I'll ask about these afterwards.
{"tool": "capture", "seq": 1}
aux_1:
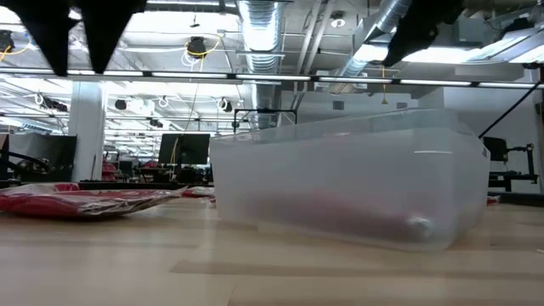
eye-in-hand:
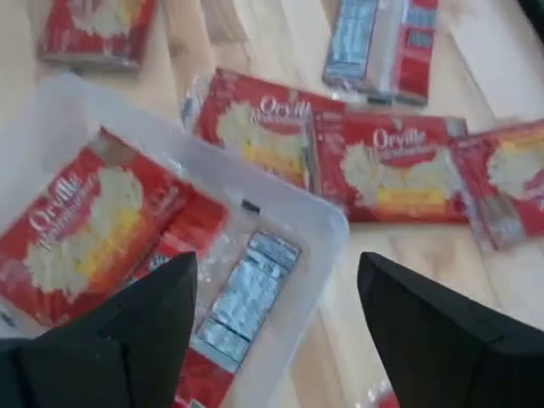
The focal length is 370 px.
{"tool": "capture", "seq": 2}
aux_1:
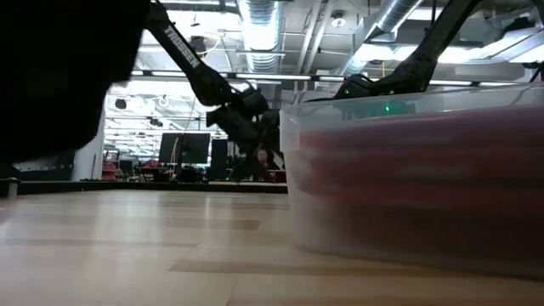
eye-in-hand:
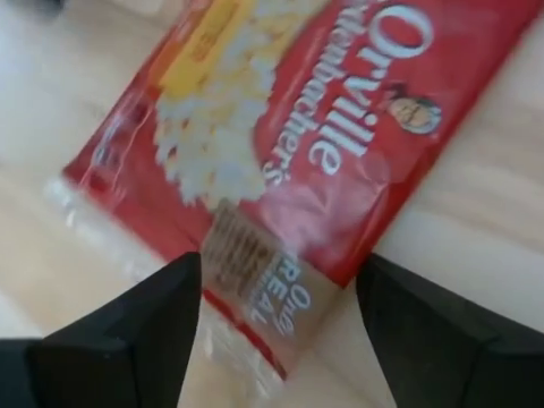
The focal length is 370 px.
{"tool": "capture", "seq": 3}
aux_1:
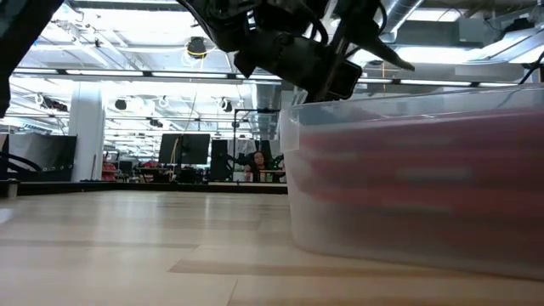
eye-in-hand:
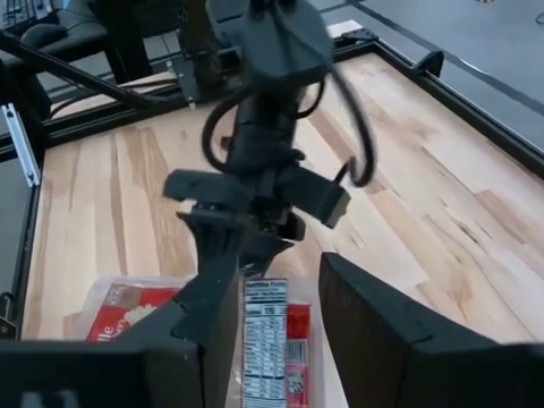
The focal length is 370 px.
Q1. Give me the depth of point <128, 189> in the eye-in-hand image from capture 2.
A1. 12.5 cm.

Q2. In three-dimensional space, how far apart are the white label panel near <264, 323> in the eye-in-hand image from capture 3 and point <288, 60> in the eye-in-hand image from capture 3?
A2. 22.7 cm.

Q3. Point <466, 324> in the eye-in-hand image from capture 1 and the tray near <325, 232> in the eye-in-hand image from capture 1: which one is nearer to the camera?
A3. Point <466, 324> in the eye-in-hand image from capture 1.

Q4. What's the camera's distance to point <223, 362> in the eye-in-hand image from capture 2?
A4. 12.1 cm.

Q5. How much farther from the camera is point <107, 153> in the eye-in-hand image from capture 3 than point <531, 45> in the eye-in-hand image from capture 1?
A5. 24.8 cm.

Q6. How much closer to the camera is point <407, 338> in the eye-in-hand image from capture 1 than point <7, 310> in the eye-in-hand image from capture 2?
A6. 6.7 cm.

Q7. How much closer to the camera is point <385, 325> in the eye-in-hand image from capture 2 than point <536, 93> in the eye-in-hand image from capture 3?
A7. 208.7 cm.

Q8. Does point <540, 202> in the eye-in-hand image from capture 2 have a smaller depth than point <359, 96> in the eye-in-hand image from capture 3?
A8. Yes.

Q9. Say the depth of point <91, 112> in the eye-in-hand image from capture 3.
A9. 74.3 cm.

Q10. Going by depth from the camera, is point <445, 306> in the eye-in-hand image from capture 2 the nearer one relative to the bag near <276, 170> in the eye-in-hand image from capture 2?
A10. Yes.

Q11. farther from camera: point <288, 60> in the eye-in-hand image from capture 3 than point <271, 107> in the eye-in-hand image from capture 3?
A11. No.

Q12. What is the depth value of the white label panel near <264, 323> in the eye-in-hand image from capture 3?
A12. 34.0 cm.

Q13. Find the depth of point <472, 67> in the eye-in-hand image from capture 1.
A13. 41.0 cm.

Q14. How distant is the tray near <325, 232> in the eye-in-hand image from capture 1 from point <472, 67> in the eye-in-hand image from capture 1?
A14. 25.8 cm.

